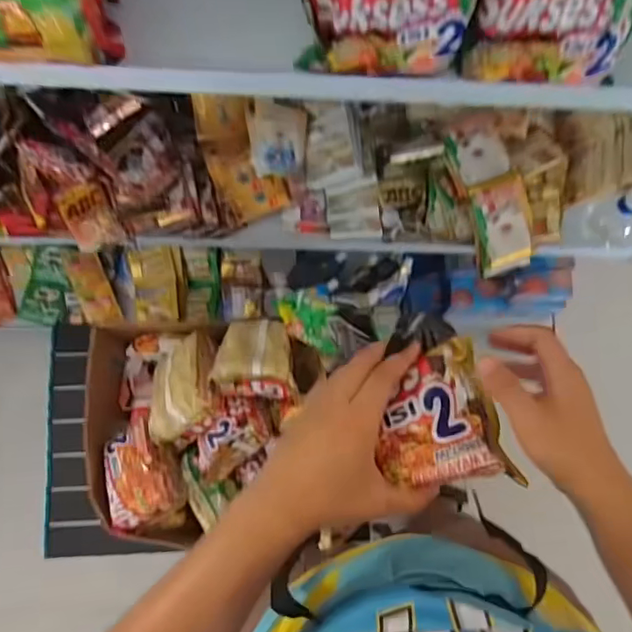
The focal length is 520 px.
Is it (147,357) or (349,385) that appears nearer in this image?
(349,385)

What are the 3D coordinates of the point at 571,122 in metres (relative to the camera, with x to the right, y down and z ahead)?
(0.448, -0.334, 0.916)

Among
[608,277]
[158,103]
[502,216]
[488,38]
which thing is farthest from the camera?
[608,277]

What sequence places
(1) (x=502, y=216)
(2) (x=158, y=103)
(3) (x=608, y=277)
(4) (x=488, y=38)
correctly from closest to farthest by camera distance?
(4) (x=488, y=38)
(1) (x=502, y=216)
(2) (x=158, y=103)
(3) (x=608, y=277)

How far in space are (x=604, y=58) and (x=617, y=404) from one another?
2.921 feet

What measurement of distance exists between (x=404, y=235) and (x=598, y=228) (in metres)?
0.329

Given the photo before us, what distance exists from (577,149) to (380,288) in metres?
0.439

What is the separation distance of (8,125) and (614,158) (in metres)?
0.944

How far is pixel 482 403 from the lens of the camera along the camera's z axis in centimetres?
36.6

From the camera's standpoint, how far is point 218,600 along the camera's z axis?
31.5 centimetres

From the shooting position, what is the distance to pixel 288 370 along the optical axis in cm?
65.5

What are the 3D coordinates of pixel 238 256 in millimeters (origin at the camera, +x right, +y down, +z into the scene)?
(-167, -126, 1206)

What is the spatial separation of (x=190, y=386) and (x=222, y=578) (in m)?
0.371

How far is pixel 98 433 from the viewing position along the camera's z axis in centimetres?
73.5

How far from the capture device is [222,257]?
1.227 m

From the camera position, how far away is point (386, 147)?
827 mm

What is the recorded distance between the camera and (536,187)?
0.877 meters

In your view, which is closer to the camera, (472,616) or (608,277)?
(472,616)

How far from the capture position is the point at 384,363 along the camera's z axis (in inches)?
14.24

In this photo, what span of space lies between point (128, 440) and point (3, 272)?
778 mm

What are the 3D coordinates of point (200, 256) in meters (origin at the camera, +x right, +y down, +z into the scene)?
(-0.257, -0.129, 1.249)

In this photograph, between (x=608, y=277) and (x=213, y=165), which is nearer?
(x=213, y=165)

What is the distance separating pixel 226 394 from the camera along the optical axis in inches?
26.31
